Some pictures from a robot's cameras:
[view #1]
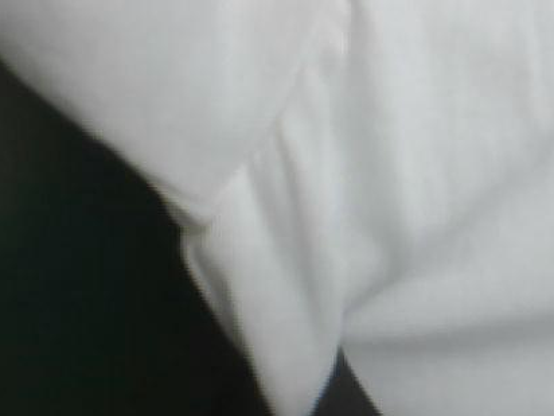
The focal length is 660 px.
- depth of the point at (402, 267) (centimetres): 11.0
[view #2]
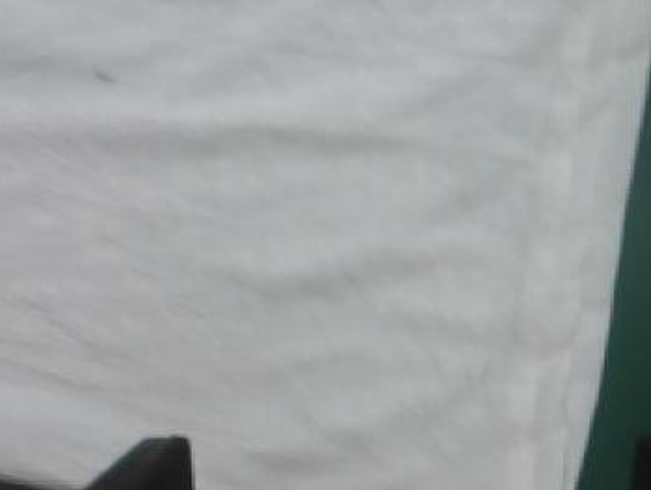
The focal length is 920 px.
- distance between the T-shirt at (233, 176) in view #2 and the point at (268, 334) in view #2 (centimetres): 5.1
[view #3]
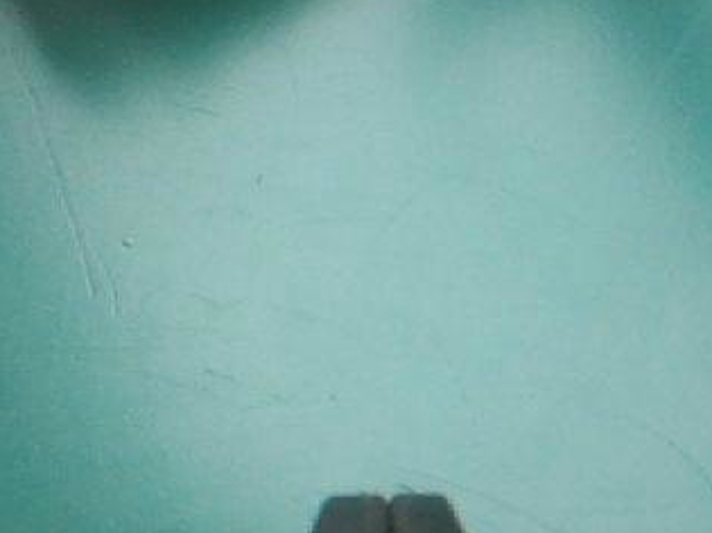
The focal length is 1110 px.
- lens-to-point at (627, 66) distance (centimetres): 33.8
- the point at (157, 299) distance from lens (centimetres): 30.4
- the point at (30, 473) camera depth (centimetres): 28.9
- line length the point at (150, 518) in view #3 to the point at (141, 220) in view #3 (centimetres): 8.1
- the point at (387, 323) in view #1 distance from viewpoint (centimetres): 11.2
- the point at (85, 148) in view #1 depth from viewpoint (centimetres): 9.7
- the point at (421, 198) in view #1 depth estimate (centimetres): 10.7
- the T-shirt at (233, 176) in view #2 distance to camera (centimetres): 29.1
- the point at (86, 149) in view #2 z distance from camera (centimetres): 29.0
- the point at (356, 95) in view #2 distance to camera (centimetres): 29.2
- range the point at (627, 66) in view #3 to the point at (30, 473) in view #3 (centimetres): 20.7
